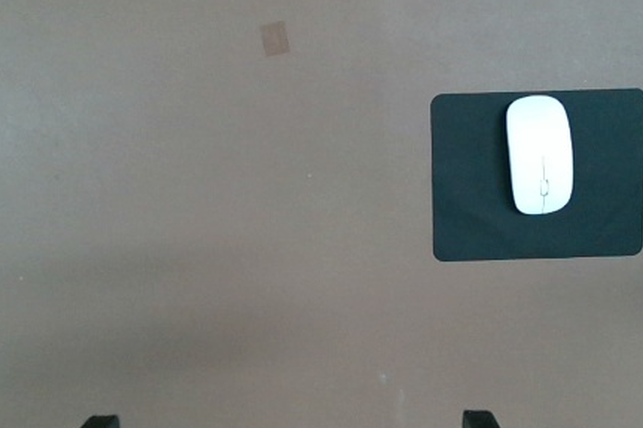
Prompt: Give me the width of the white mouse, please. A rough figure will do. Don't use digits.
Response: six centimetres

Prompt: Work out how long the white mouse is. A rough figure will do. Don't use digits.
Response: eleven centimetres

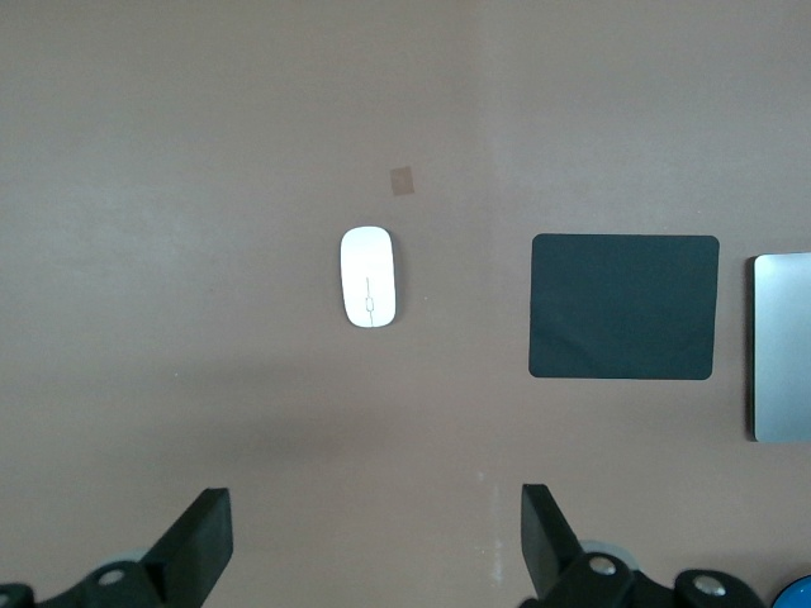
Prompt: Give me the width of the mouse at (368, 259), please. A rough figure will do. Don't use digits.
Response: six centimetres

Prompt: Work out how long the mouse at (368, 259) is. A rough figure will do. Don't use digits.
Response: eleven centimetres

